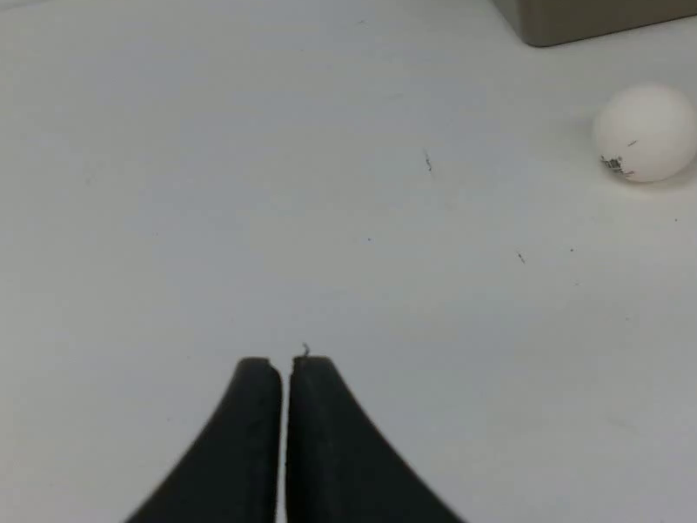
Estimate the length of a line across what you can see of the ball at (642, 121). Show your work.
Actual span ≈ 3.9 cm
Opposite edges: (630, 88), (665, 179)
Apparent span = √((665 - 630)² + (179 - 88)²) = 97 px
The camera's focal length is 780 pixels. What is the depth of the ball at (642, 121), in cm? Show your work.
Distance = focal length × actual span / apparent span = 780 × 3.9 / 97 = 31.4 cm
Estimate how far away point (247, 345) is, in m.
0.295
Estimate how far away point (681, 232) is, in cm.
30.1
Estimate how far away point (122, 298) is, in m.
0.323
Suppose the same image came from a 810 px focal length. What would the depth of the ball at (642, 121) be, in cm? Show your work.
Distance = focal length × actual span / apparent span = 810 × 3.9 / 97 = 32.6 cm
